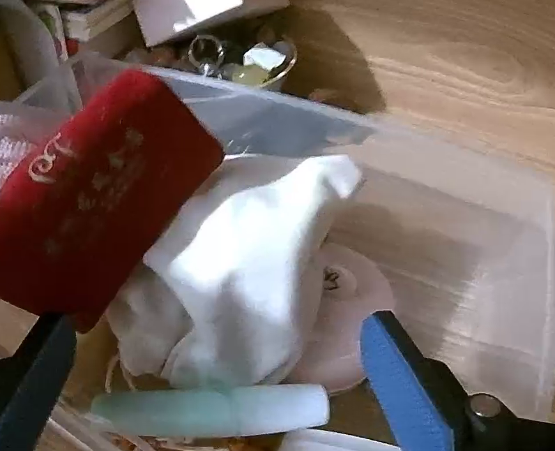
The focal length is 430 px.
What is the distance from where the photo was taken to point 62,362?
0.302 ft

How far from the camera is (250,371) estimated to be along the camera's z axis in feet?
0.422

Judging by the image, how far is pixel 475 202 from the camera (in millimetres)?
180

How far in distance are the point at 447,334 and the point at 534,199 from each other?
0.075m

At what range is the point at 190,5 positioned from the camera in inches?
8.38

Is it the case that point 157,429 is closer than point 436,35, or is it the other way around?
point 157,429

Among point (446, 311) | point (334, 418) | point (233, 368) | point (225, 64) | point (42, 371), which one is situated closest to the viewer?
point (42, 371)

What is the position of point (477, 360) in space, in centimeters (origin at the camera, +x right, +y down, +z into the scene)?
(9.8, 6.4, 18.4)

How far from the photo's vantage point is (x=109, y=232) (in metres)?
0.118

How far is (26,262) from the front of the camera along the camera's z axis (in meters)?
0.102

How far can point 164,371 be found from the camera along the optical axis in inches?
5.27

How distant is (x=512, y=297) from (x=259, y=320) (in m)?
0.113

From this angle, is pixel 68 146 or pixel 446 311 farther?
pixel 446 311

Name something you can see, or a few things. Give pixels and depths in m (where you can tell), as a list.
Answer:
- white cloth [250, 259]: 0.123 m
- clear plastic bin [552, 272]
- red velvet box [90, 202]: 0.111 m
- mint-and-white tube [215, 405]: 0.117 m

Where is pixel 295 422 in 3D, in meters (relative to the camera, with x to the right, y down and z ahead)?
(0.007, 0.057, 0.116)

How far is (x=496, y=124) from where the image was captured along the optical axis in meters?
0.270

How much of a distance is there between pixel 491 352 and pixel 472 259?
50 millimetres

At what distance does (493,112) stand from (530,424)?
0.809 ft
